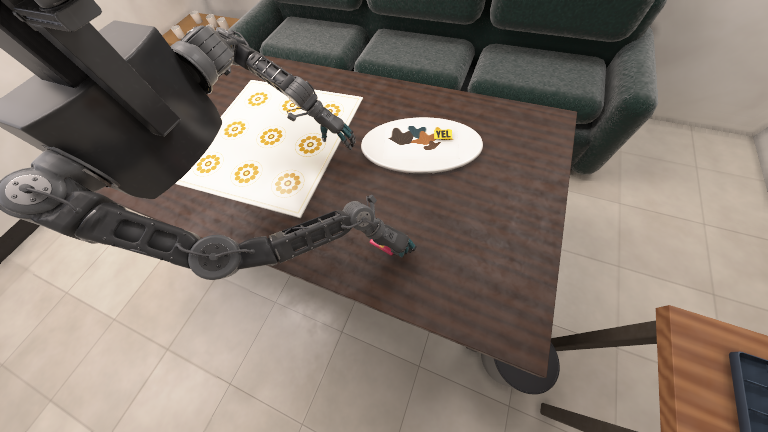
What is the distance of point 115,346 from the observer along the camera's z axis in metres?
1.589

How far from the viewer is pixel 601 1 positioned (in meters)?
1.378

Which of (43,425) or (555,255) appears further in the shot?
(43,425)

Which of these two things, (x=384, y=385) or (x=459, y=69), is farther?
(x=459, y=69)

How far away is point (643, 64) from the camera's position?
1448 millimetres

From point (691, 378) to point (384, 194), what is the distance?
0.971 m

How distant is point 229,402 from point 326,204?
121.9 cm

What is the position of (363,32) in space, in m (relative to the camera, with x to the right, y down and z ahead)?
(-0.157, -1.401, 2.079)

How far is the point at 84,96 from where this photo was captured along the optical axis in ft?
1.698

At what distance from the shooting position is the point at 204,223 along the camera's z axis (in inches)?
41.15

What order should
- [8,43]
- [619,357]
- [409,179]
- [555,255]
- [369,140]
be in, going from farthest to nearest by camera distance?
[619,357], [369,140], [409,179], [555,255], [8,43]

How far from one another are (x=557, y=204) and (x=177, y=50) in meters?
1.203

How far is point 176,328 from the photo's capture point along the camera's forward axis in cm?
160.9

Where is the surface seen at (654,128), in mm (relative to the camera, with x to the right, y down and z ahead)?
(1994, -645, 2007)

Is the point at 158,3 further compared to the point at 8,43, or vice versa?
the point at 158,3

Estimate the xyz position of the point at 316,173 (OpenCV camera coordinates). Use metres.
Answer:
(-0.274, -0.172, 1.105)

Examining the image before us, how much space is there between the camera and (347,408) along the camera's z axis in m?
1.353

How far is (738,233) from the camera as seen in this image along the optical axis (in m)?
1.597

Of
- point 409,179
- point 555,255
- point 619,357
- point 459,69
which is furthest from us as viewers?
point 459,69

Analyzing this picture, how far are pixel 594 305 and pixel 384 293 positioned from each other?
4.332 ft

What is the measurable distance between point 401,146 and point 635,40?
160.8cm

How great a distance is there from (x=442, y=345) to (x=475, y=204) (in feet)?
2.841

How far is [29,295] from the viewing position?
70.48 inches
